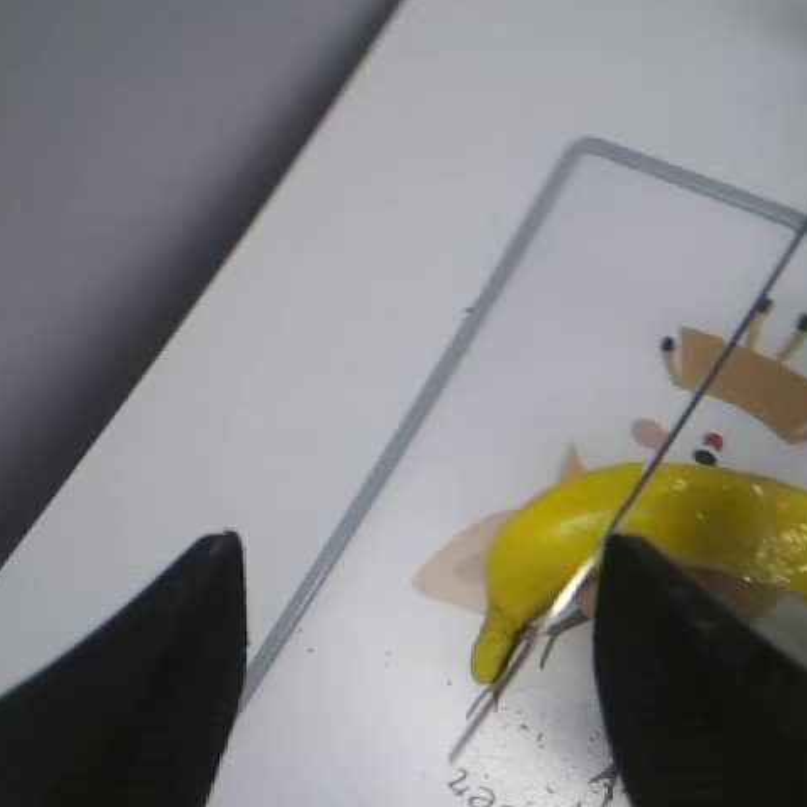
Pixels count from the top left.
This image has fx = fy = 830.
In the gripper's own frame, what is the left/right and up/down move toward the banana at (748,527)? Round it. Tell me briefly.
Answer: Go 4 in to the right and 3 in down.
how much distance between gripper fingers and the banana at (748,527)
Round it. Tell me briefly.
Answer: About 7 in.
